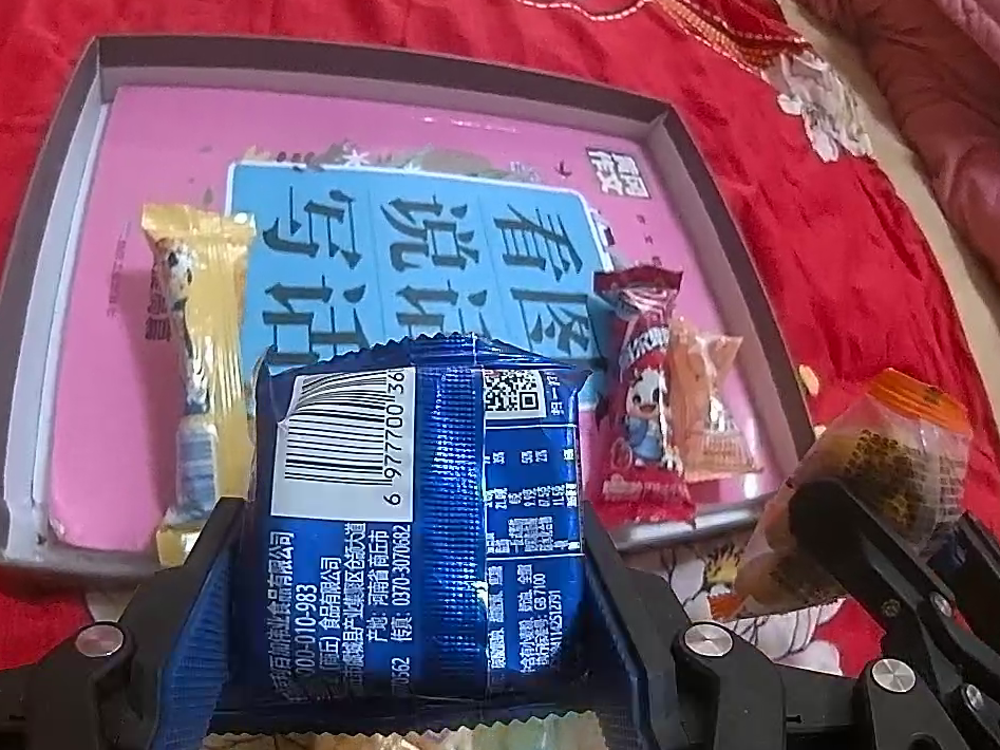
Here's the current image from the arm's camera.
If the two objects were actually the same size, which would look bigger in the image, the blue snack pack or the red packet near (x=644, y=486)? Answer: the blue snack pack
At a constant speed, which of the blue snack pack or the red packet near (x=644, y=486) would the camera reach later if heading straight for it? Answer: the red packet
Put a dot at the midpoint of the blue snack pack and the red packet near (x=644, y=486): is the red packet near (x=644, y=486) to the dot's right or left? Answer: right
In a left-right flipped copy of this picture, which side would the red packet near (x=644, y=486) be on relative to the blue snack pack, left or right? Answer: left
